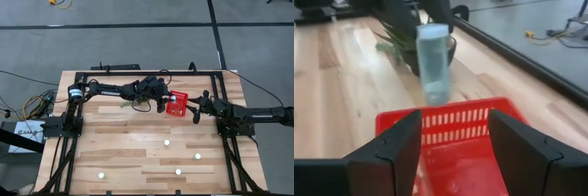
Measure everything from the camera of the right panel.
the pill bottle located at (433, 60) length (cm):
6.5
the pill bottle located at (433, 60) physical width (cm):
2.3
